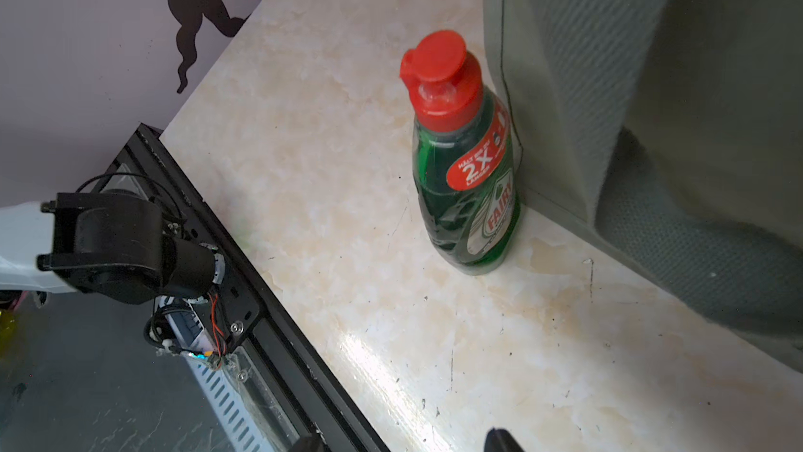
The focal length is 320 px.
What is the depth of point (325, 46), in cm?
42.9
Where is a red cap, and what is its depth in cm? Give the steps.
Position in the image: (439, 71)
Endpoints: (409, 96), (479, 67)
Size in the image = √((479 − 409)² + (96 − 67)²) = 76 px
Physical size ≈ 2.9 cm
Depth = focal length × physical size ÷ size in the image = 320 × 2.9 ÷ 76 = 12.2 cm
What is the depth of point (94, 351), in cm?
45.3
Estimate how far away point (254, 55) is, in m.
0.475
